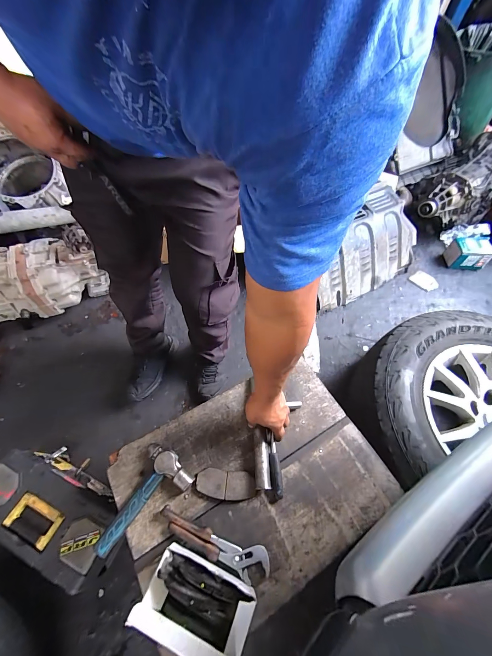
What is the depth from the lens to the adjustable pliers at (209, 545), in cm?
50.7
